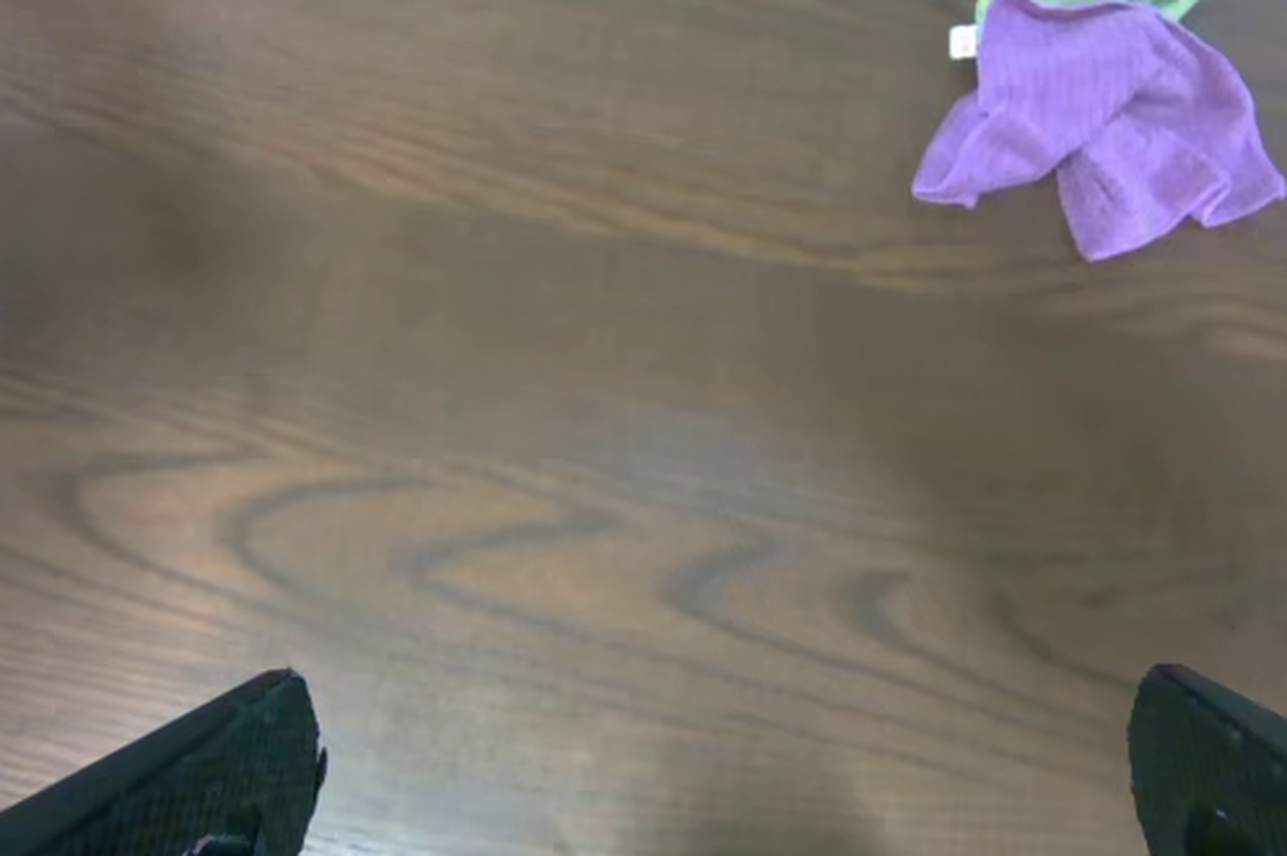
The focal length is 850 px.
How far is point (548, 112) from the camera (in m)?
0.56
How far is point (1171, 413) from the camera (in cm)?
50.2
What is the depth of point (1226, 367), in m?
0.52
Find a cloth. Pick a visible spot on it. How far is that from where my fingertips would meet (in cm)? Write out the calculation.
Where the fingertips would meet: pixel (709, 733), depth: about 9.5 cm
Cloth: pixel (1109, 102), depth: about 53.6 cm
Ahead = object depth - fingertip depth = 53.6 - 9.5 = 44.1 cm
Right of the fingertips: about 25.5 cm
Down from the fingertips: about -24.1 cm
Straight-line distance = sqrt(ahead^2 + right^2 + down^2) = sqrt(44.1^2 + 25.5^2 + (-24.1)^2) = 56.4 cm
